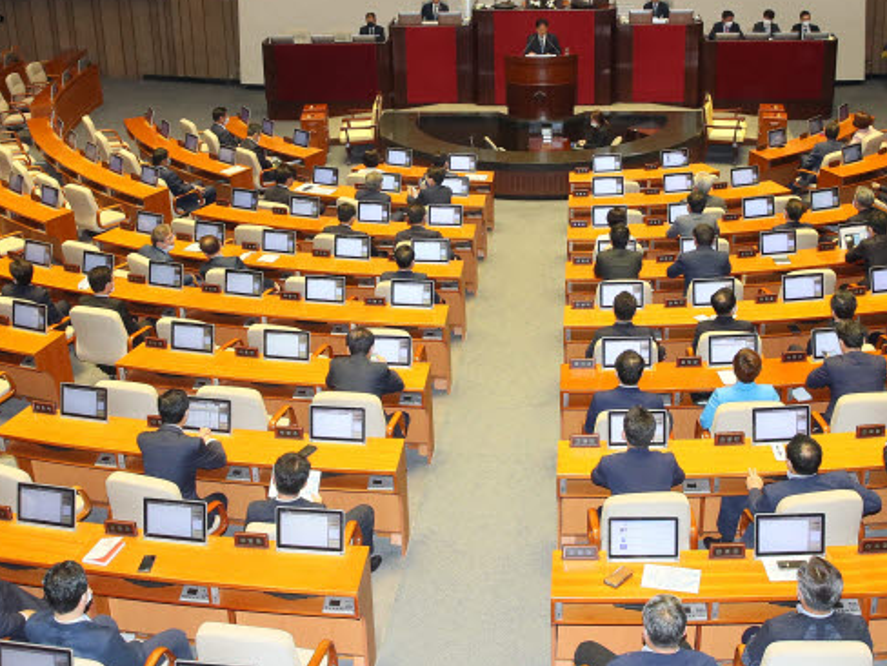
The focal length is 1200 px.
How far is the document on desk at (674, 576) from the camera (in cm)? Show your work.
Opposite edges: (641, 574), (700, 583)
Real size ≈ 29.9 cm
Apparent size = √((700 − 641)² + (583 − 574)²) = 60 px
Distance from the camera = focal length × real size ÷ apparent size = 1200 × 29.9 ÷ 60 = 598.0 cm
